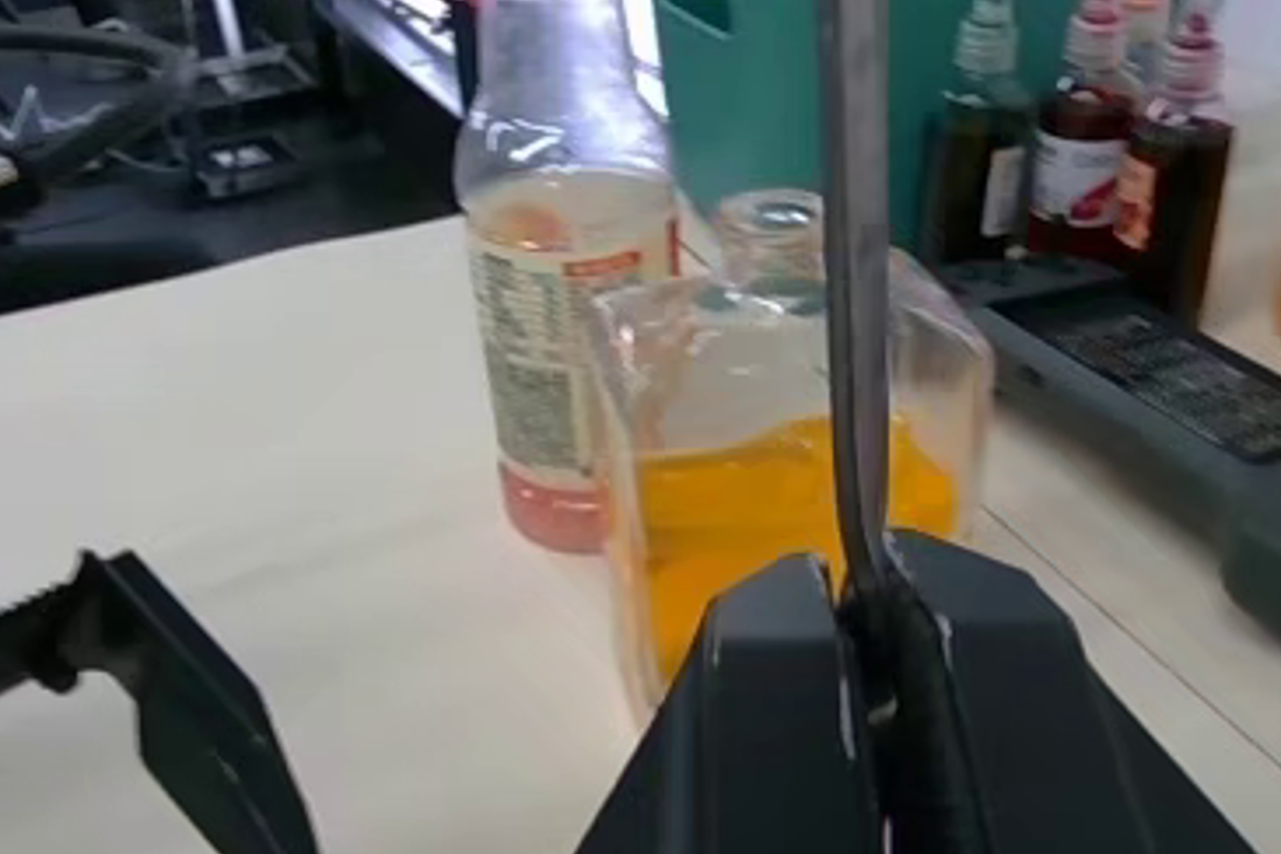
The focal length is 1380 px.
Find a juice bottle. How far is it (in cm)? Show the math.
Pixel: (561, 152)
Edges: (470, 229), (674, 198)
Span in the image = √((674 - 470)² + (229 - 198)²) = 206 px
True span ≈ 5.9 cm
Distance = focal length × true span / span in the image = 1380 × 5.9 / 206 = 39.5 cm
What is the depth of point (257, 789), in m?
0.255
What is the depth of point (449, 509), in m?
0.463
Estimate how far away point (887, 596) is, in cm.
8.4
